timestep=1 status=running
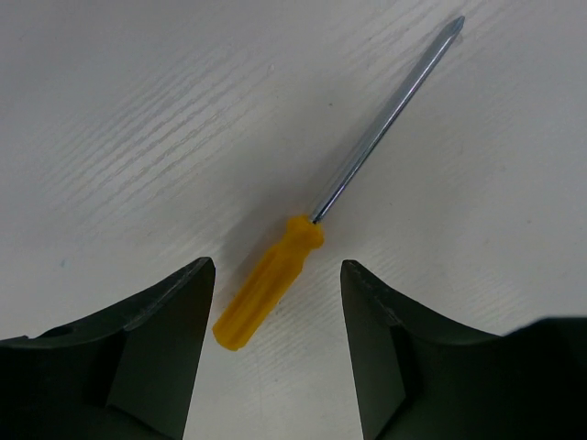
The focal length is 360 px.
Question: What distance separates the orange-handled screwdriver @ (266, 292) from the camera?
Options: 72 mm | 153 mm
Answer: 153 mm

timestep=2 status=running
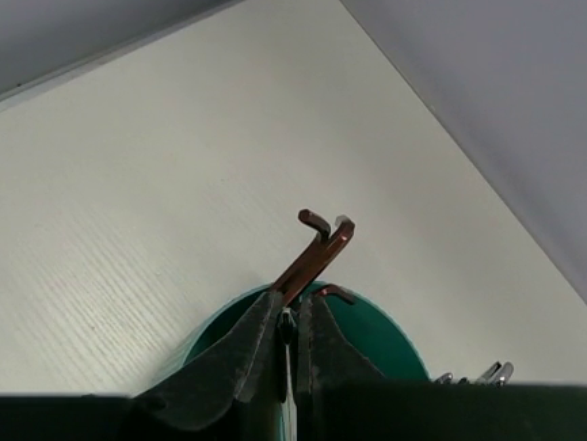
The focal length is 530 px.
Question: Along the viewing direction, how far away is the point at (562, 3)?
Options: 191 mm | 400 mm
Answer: 400 mm

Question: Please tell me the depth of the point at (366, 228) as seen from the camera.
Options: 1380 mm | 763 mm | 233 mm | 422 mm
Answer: 422 mm

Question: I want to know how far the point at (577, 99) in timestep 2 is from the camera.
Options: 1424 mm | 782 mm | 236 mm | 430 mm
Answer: 430 mm

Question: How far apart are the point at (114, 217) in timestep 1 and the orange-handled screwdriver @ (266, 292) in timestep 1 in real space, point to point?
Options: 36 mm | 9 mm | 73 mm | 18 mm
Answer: 73 mm

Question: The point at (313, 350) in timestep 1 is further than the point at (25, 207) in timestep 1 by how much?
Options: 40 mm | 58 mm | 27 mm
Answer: 27 mm

